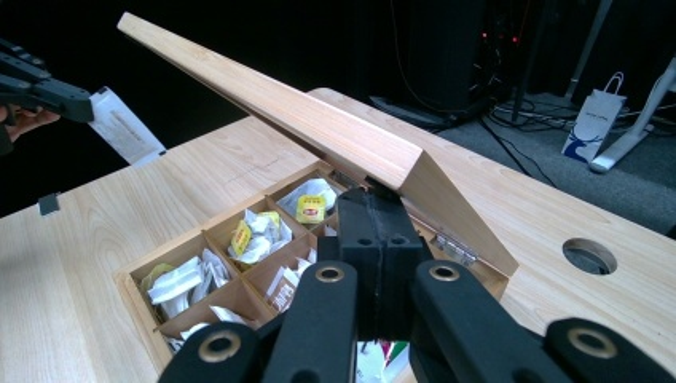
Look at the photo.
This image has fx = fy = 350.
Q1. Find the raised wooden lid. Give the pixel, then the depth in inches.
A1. x=319, y=120, 3.9 inches

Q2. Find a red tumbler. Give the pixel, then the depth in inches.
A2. red tumbler not visible

